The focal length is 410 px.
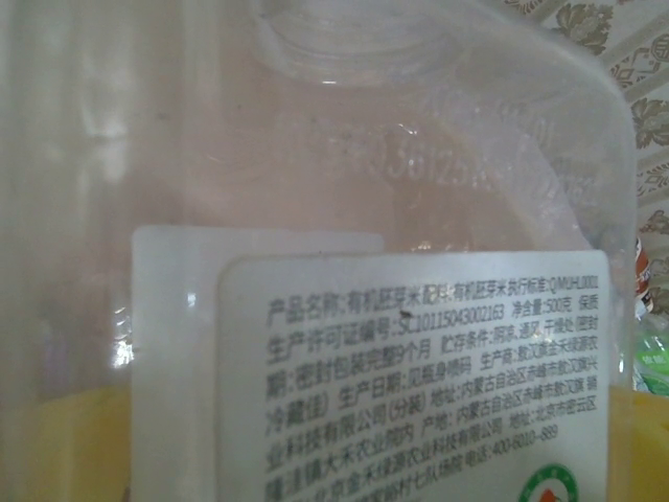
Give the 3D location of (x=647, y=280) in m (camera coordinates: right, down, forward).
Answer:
(0.453, 0.043, 0.590)

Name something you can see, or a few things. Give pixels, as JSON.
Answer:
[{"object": "clear white-labelled bottle", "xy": [418, 188]}]

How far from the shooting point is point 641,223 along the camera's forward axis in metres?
0.571

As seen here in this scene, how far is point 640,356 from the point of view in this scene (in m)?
0.575

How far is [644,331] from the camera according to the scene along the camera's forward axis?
574mm

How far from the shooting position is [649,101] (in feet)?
1.534

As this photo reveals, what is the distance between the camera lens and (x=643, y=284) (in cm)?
58.8

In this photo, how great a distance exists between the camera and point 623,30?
437 millimetres

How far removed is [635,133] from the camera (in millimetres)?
498

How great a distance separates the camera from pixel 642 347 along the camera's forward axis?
1.875 ft
